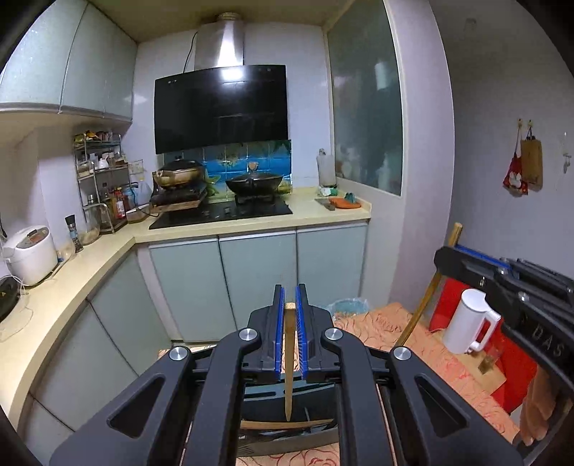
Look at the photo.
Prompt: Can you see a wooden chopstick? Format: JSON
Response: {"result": true}

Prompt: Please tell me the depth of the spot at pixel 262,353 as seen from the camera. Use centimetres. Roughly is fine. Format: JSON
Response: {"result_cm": 7}

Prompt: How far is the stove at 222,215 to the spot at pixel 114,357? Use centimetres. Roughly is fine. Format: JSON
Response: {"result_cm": 85}

